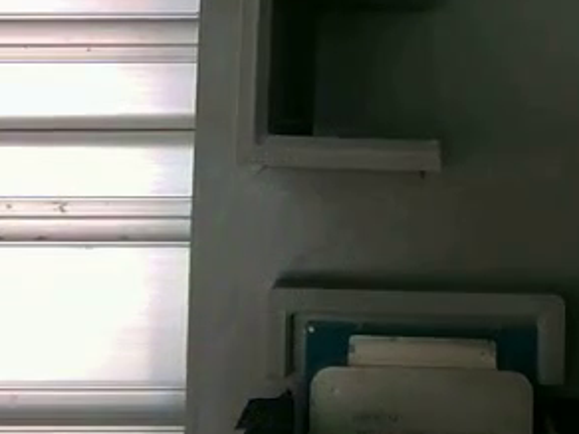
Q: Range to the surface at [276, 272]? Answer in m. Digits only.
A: 0.166
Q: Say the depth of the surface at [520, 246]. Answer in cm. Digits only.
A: 16.2
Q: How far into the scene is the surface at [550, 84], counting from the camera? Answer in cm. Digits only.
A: 15.8
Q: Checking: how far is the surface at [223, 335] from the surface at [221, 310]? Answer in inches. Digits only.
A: 0.2
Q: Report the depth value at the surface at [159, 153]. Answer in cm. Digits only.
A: 17.4
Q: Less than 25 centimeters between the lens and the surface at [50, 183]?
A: yes
